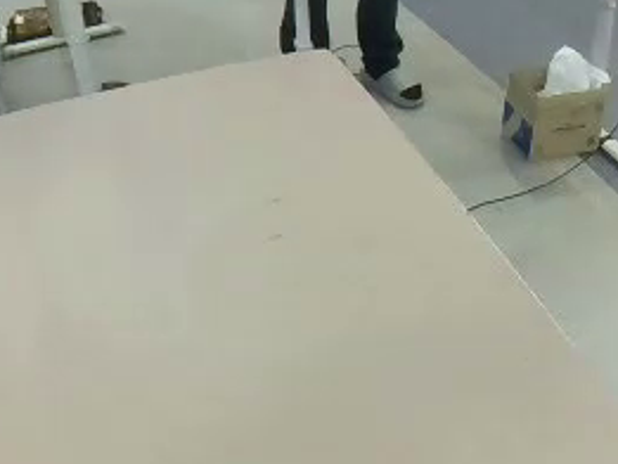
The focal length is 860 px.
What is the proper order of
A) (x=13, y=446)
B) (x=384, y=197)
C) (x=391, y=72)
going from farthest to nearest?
(x=391, y=72) > (x=384, y=197) > (x=13, y=446)

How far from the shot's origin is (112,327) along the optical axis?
71.9cm

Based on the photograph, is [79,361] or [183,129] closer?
[79,361]

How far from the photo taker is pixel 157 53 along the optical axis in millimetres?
3110

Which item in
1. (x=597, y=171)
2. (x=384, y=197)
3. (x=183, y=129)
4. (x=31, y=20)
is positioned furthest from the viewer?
(x=31, y=20)

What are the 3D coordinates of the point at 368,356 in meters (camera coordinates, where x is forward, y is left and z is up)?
(0.686, -0.049, -0.100)

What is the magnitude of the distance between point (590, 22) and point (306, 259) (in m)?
2.882

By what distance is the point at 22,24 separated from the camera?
322.1 cm

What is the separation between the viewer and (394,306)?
732 millimetres

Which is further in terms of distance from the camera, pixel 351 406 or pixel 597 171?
pixel 597 171

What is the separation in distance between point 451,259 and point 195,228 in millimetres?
249

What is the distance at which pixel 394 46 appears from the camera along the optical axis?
2712mm

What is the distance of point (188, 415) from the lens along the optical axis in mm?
637

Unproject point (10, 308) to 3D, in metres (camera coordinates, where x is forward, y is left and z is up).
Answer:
(0.742, 0.273, -0.069)

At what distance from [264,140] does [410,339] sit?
347 millimetres

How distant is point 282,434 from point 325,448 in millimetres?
35

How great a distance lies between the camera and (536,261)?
7.020 ft

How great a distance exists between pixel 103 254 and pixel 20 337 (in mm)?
127

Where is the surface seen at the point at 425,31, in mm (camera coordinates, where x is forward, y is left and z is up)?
(3241, -461, 779)

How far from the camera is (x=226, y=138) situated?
0.964 m

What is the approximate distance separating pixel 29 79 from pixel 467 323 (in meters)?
2.630

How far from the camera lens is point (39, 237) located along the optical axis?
827 millimetres

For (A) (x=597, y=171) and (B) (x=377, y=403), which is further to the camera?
(A) (x=597, y=171)
